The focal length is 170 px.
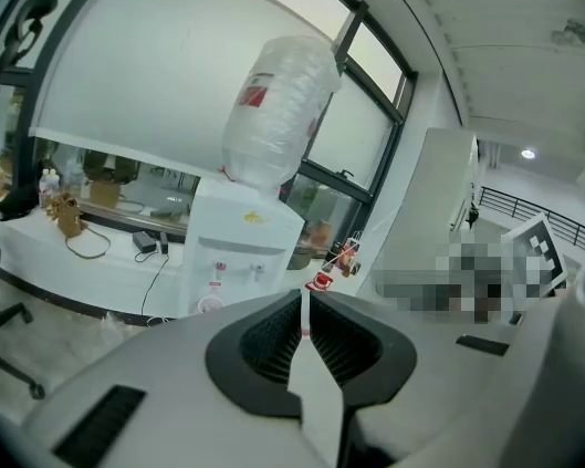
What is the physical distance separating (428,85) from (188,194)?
240.1 cm

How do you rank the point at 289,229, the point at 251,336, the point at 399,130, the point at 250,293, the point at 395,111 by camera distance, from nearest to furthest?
the point at 251,336 < the point at 289,229 < the point at 250,293 < the point at 395,111 < the point at 399,130

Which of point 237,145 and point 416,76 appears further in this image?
point 416,76

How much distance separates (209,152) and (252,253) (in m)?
0.70

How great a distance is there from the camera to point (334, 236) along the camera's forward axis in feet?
5.32

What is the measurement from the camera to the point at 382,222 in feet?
4.63

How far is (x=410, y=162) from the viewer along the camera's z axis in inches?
47.18

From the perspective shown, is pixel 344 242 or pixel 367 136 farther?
pixel 344 242

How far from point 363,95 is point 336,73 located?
98.4 centimetres

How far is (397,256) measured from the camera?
4.057 feet

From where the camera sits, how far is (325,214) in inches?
56.53

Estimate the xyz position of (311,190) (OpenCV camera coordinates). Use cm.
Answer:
(14.3, -33.0, 123.9)

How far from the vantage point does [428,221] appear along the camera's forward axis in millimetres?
1052

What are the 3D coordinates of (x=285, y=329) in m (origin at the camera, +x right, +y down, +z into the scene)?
(-0.004, 0.056, 0.093)

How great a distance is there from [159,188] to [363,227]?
1.67 meters

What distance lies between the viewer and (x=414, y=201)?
3.798ft

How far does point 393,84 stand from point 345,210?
4.704 ft

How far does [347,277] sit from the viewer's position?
1365 millimetres

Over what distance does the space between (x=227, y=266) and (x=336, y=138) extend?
1.14m

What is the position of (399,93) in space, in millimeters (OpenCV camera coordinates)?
(1131, -1468, 1193)

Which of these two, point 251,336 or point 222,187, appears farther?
point 222,187

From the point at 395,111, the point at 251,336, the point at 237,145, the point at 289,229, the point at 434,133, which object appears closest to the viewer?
the point at 251,336

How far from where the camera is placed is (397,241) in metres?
1.25
